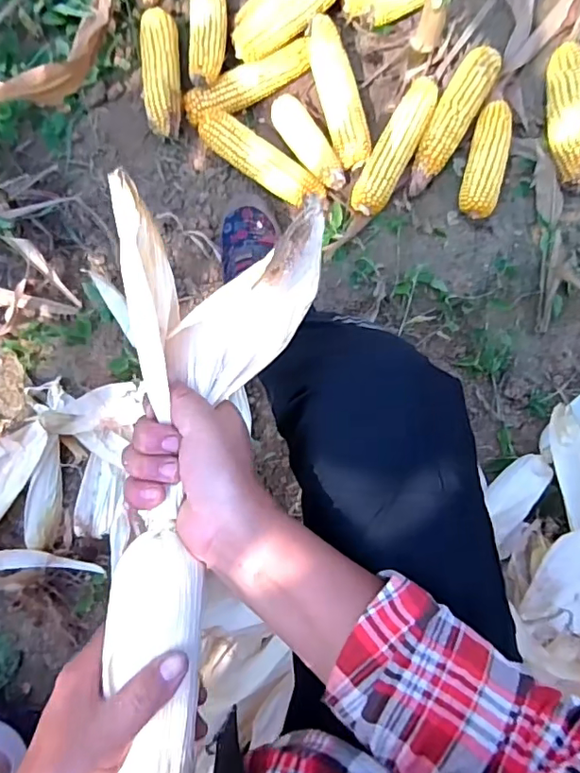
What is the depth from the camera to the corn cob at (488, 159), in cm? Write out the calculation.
Edge pixels: (501, 98), (472, 219)
Real size parallel to the image plane ≈ 17.5 cm
Size in the image = √((501 - 472)² + (219 - 98)²) = 124 px
Focal length ≈ 540 px
Distance = focal length × real size / size in the image = 540 × 17.5 / 124 = 76.2 cm
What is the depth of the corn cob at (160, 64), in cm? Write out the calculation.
Edge pixels: (156, 6), (164, 138)
Real size parallel to the image plane ≈ 19.1 cm
Size in the image = √((164 - 156)² + (138 - 6)²) = 132 px
Distance = focal length × real size / size in the image = 540 × 19.1 / 132 = 78.1 cm
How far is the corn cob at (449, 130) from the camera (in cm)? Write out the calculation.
Edge pixels: (491, 47), (408, 194)
Real size parallel to the image plane ≈ 24.2 cm
Size in the image = √((491 - 408)² + (194 - 47)²) = 169 px
Distance = focal length × real size / size in the image = 540 × 24.2 / 169 = 77.3 cm
